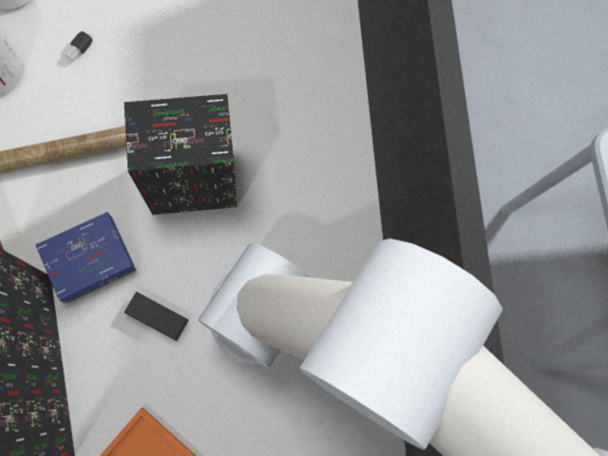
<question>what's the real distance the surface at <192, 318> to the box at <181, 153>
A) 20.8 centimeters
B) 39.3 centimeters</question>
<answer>A</answer>
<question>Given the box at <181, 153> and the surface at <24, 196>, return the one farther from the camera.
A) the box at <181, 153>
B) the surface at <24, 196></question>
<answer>B</answer>
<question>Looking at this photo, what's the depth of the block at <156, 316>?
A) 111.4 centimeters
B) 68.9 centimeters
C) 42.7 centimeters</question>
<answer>B</answer>
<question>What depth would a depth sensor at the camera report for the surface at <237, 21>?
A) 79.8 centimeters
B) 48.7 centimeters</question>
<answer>A</answer>
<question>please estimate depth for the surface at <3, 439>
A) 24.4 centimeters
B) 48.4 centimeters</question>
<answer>B</answer>
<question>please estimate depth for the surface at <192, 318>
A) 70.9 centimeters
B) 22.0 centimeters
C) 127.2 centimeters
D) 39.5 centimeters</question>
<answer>A</answer>
